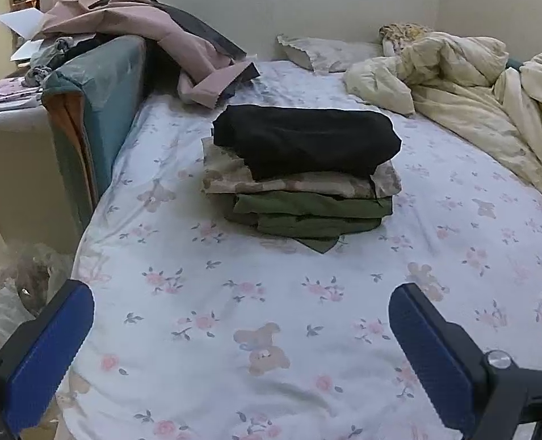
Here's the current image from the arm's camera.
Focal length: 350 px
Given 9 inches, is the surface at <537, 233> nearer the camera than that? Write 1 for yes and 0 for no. 0
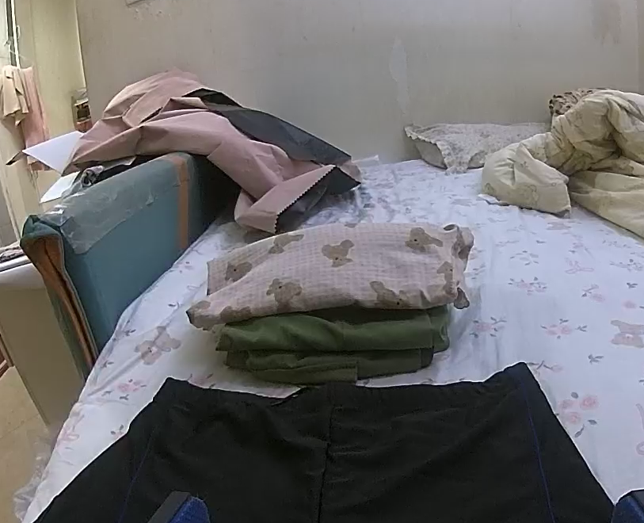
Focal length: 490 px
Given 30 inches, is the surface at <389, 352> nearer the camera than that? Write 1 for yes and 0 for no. 1
